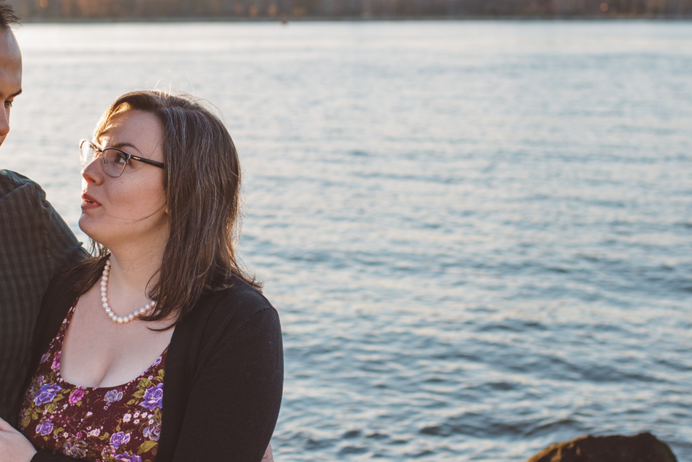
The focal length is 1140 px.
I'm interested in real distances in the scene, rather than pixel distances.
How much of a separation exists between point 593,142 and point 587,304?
1943cm

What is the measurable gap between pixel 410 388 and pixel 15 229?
29.9ft

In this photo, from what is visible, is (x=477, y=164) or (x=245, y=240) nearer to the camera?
(x=245, y=240)

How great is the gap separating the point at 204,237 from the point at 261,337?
0.31m

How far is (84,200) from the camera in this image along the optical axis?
2994 mm

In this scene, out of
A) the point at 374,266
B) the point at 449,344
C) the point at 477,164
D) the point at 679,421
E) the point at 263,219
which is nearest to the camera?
the point at 679,421

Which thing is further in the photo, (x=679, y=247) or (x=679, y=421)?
(x=679, y=247)

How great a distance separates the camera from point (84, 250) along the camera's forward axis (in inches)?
127

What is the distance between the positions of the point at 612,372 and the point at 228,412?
10.6m

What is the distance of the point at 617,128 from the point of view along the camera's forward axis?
3824 cm

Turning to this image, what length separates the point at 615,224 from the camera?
70.0 feet

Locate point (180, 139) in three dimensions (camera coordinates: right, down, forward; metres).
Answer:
(-0.42, -0.23, 2.85)

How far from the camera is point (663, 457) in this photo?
7368 millimetres

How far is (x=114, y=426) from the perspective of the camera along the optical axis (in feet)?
8.83

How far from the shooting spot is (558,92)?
53.6 meters

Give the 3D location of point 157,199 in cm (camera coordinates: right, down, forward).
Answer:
(-47, -8, 287)

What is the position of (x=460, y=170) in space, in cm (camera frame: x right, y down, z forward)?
(279, -149, 2813)

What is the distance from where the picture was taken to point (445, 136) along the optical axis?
1390 inches

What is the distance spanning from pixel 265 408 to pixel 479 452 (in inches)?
308

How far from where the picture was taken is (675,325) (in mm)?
14632

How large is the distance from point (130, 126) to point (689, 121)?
40.2 metres

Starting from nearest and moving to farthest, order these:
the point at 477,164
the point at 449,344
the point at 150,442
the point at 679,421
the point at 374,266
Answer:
the point at 150,442 < the point at 679,421 < the point at 449,344 < the point at 374,266 < the point at 477,164

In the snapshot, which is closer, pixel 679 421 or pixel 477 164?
pixel 679 421
